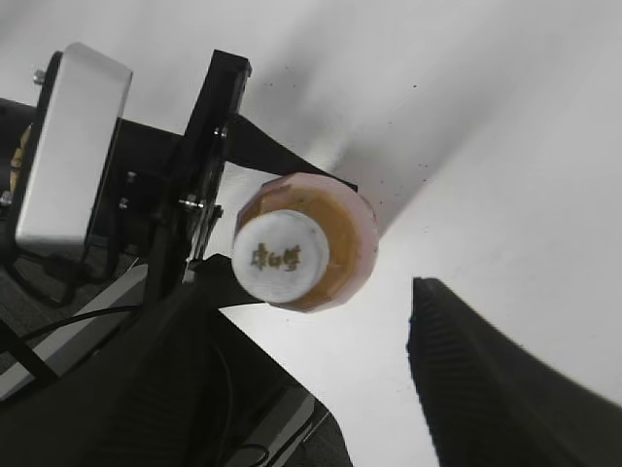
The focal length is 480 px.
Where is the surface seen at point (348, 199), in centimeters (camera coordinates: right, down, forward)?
(1.5, -0.6, 20.0)

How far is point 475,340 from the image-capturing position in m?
0.088

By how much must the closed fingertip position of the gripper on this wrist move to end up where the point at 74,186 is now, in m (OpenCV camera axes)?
(-0.081, -0.035, 0.045)

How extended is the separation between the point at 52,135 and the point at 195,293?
9.2 cm

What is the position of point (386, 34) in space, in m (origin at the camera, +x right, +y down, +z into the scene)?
(0.053, -0.132, 0.350)

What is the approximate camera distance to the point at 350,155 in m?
0.360

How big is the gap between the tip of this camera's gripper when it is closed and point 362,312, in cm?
25.2

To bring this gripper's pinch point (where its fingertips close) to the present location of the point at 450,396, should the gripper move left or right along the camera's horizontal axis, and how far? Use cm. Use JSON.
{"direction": "right", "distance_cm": 2.8}

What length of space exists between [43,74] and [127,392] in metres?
0.138

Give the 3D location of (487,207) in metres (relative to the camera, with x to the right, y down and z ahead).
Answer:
(0.125, -0.005, 0.344)

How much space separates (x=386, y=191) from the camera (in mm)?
357

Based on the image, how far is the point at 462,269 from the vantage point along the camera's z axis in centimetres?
35.0

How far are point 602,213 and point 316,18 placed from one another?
246 millimetres

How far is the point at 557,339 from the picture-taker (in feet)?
1.116

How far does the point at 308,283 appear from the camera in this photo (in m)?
0.150

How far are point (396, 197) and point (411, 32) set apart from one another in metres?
0.120

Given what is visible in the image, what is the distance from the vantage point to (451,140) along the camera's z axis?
34.5 centimetres

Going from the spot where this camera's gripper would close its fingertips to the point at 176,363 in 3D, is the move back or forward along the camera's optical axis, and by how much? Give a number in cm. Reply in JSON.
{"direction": "back", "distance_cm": 2.3}

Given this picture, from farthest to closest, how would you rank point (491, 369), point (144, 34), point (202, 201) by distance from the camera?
point (144, 34) > point (202, 201) > point (491, 369)

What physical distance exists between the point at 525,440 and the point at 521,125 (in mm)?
312

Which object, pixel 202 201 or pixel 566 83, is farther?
pixel 566 83

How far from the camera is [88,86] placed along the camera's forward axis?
16.5 centimetres

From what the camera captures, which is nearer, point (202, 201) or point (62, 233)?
point (62, 233)

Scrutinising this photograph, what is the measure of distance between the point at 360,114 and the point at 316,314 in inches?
6.19

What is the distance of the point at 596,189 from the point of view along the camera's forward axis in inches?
12.96

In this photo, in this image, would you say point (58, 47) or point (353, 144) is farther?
point (58, 47)

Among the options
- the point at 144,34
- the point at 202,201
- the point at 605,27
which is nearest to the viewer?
the point at 202,201
